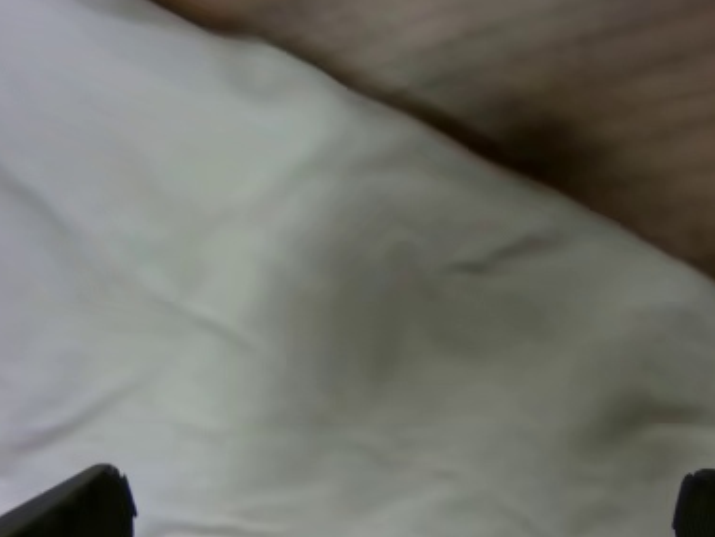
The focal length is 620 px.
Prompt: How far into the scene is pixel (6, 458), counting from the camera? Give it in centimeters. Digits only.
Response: 24.8

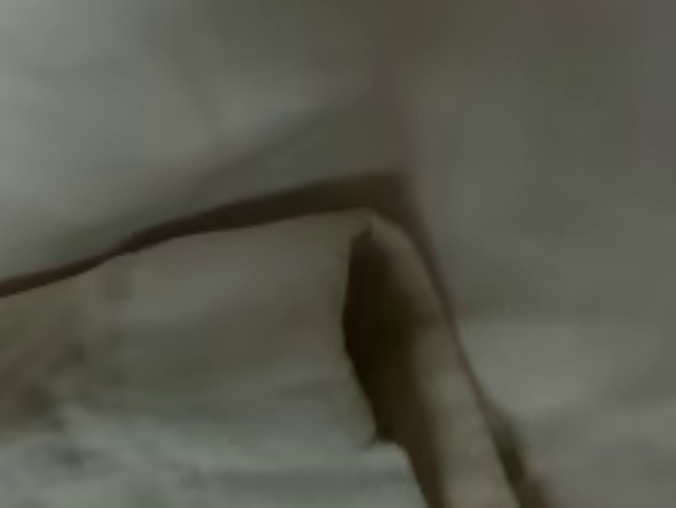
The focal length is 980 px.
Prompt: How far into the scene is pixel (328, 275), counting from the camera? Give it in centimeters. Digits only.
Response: 12.4

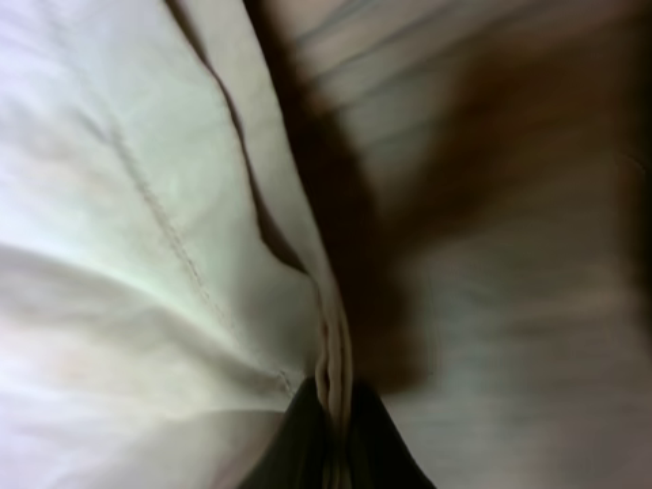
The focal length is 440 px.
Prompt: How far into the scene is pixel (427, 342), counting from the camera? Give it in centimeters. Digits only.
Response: 11.4

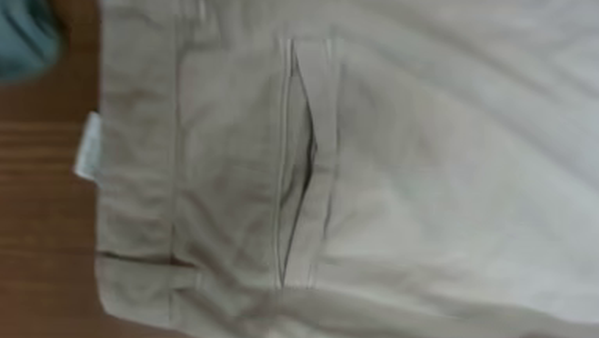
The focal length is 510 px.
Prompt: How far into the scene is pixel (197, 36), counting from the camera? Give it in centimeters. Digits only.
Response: 25.6

